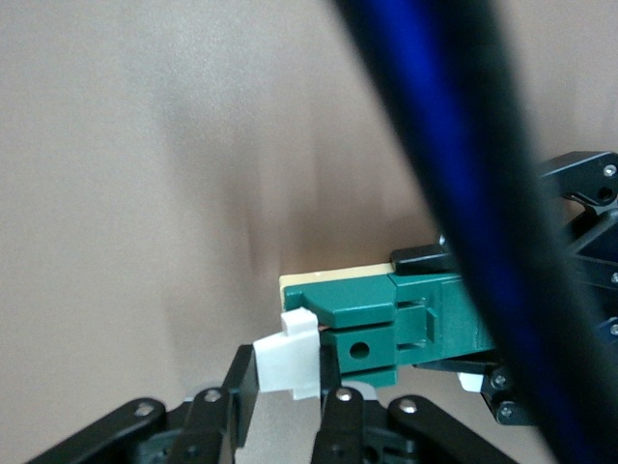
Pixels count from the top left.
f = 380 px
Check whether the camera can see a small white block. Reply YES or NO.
YES
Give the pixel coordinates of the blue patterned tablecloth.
no blue patterned tablecloth visible
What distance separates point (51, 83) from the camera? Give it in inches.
6.4 inches
